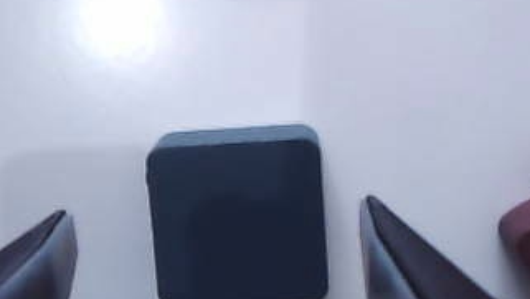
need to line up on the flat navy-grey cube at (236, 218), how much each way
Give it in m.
Right: 0.004 m, up: 0.002 m.

